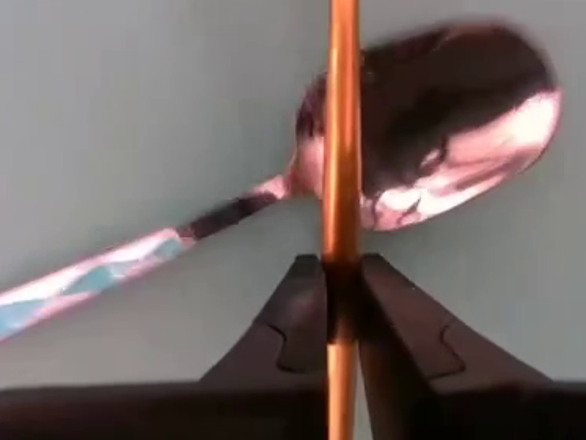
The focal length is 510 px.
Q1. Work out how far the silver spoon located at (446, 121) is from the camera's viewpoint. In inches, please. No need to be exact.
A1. 4 in

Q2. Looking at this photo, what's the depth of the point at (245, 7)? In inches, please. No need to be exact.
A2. 4 in

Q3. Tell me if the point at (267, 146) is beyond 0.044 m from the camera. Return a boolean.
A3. True

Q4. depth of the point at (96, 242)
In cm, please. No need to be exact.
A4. 11 cm

